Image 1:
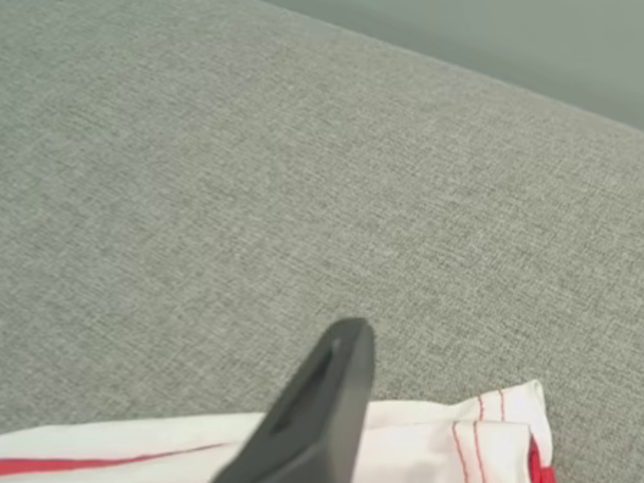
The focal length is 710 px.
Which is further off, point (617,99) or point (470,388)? point (617,99)
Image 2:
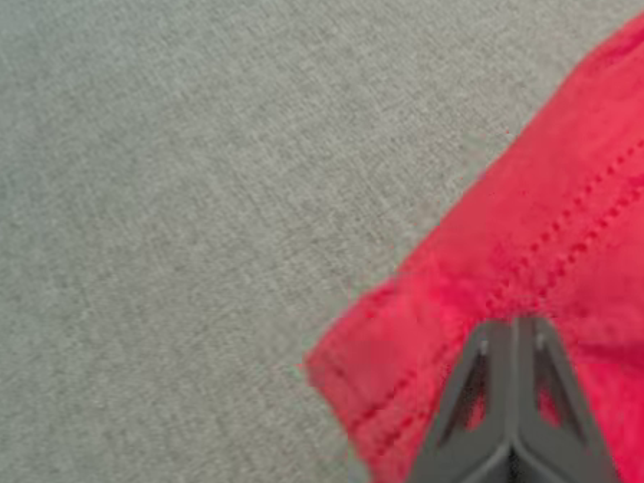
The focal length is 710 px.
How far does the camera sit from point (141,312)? 16.1 centimeters
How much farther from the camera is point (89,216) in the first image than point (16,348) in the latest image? 7.8 centimeters
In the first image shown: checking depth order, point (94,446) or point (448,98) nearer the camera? point (94,446)
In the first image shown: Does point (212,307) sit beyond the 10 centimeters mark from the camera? yes
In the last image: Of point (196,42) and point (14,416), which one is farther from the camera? point (196,42)
